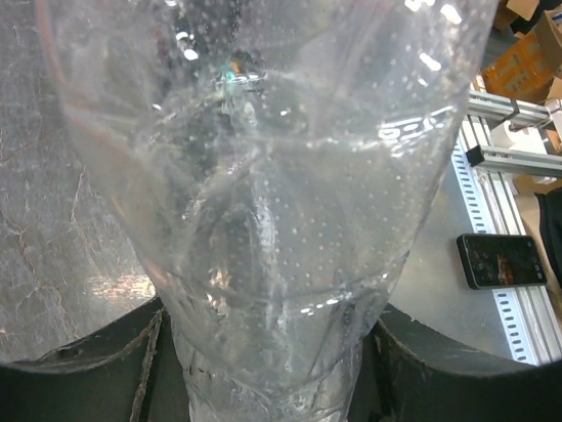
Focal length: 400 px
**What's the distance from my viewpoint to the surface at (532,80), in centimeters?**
217.4 cm.

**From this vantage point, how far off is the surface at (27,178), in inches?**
14.5 in.

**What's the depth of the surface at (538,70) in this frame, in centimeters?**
214.4 cm.

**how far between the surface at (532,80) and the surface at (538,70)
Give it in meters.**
0.055 m.

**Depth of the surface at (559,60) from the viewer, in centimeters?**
204.4 cm.

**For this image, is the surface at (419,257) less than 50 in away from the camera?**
Yep.

